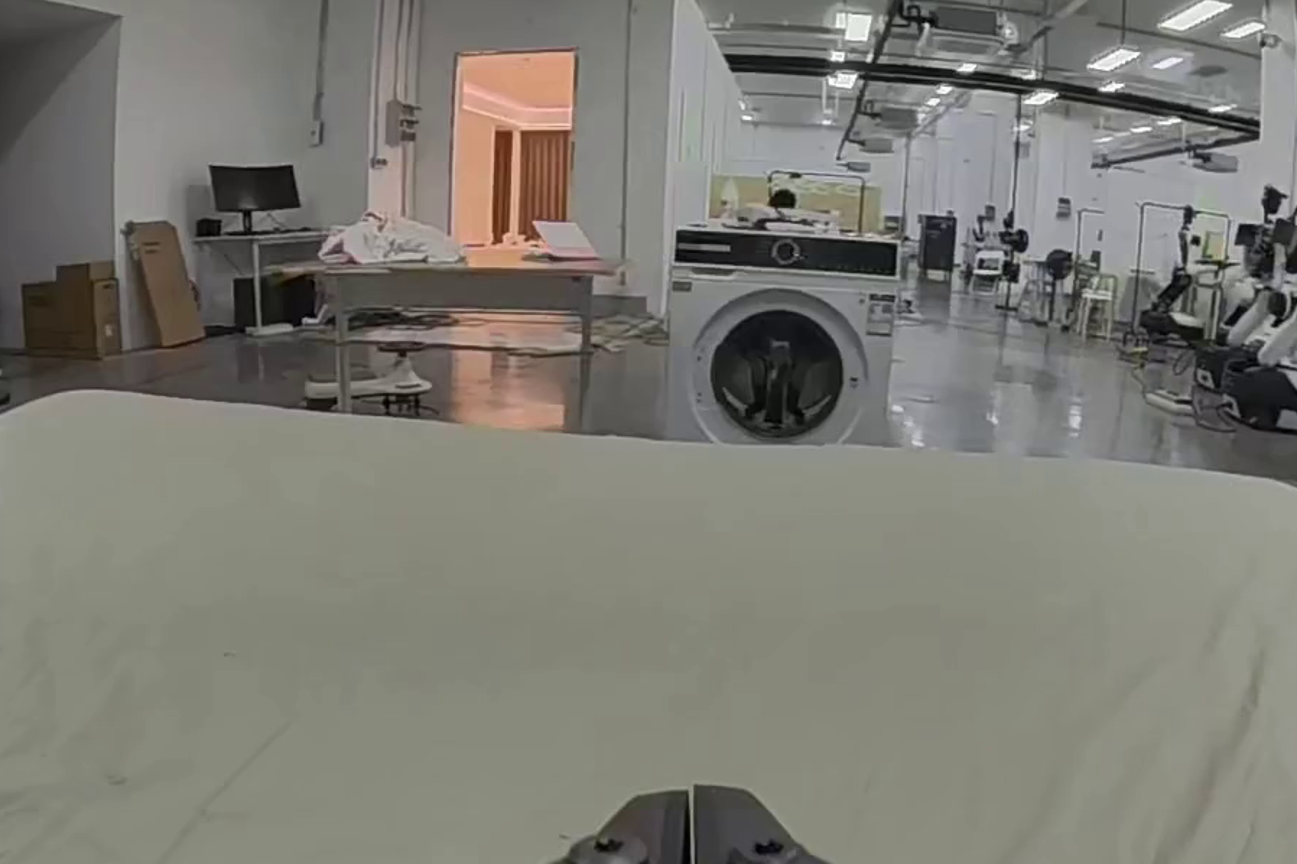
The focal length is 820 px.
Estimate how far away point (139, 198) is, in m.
4.651
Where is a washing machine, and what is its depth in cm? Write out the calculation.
Pixel: (780, 320)
Edges: (669, 330), (891, 345)
Span in pixels = √((891 - 669)² + (345 - 330)²) = 223 px
True span ≈ 57.9 cm
Distance from the camera = focal length × true span / span in pixels = 820 × 57.9 / 223 = 212.9 cm
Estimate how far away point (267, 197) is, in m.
5.513
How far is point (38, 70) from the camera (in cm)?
420.5
